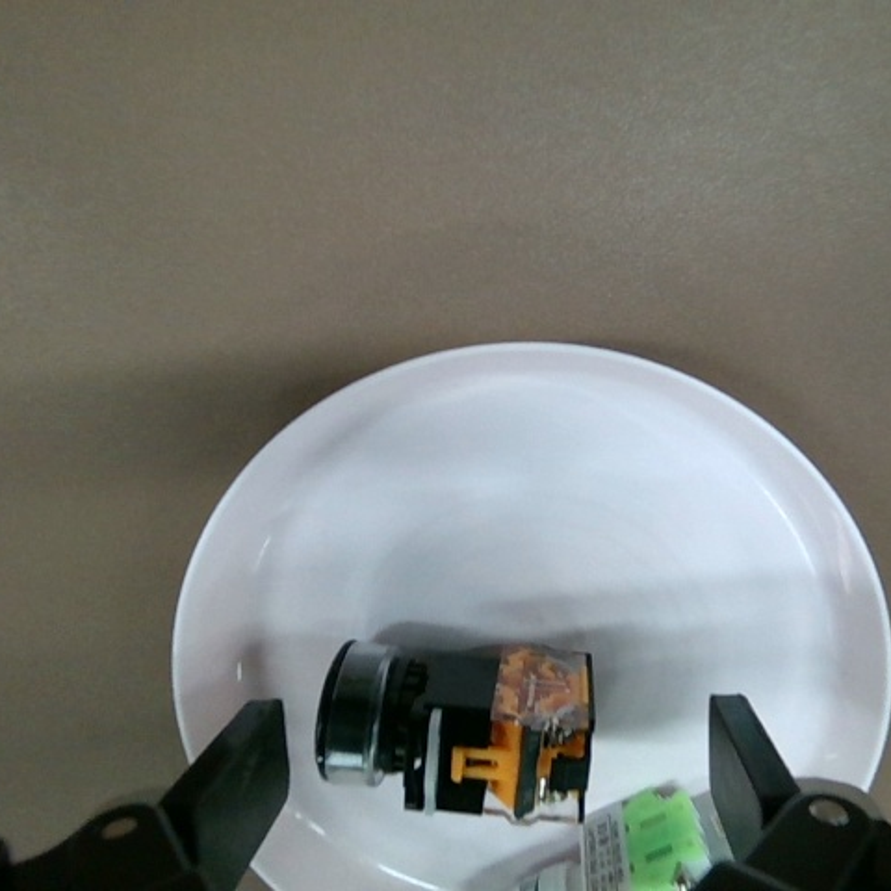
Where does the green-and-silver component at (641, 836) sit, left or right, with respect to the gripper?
right

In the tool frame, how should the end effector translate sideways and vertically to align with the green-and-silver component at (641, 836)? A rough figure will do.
38 millimeters right, 50 millimeters down

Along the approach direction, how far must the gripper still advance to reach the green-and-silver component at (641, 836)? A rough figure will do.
26 millimeters

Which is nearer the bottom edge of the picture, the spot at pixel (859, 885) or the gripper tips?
the spot at pixel (859, 885)

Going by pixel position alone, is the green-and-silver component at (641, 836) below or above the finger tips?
below

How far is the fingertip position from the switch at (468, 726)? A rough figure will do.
10 millimeters

